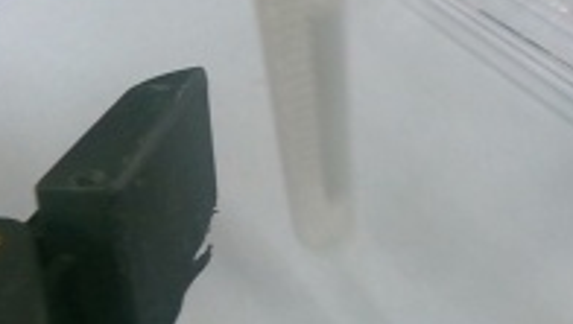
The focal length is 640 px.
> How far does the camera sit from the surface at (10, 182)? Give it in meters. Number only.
0.255
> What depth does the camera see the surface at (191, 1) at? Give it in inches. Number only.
12.3
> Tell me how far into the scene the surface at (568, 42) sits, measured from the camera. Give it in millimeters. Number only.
232
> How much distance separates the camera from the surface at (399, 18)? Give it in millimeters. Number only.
276
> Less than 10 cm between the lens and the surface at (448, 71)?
no
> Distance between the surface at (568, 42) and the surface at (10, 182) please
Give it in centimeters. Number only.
22.0
